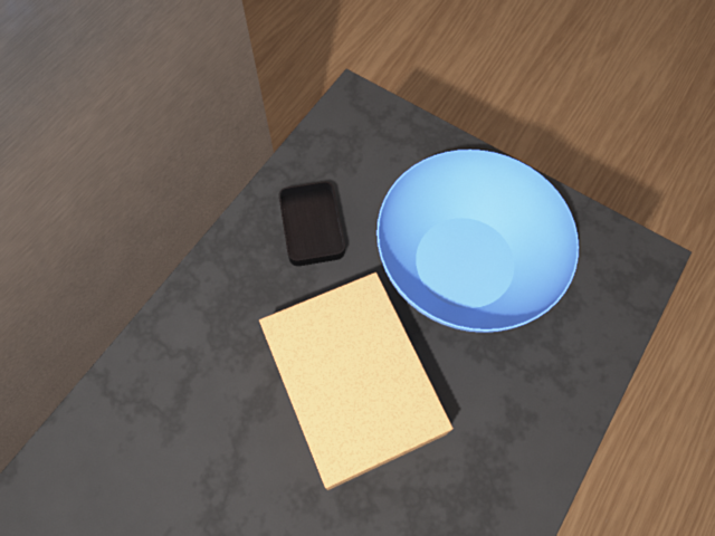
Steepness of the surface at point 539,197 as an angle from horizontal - 65 deg
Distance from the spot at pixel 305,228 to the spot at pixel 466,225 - 21 centimeters
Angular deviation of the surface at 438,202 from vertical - 43 deg
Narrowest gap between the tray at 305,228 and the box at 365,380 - 6 centimeters
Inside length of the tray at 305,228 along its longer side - 10 centimeters
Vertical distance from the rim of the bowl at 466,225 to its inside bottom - 8 centimeters
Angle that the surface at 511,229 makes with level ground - 44 deg
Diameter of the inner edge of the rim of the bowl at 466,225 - 23 centimeters
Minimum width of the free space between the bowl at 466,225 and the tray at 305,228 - 6 centimeters
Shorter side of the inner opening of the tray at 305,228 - 7 centimeters
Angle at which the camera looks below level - 67 deg
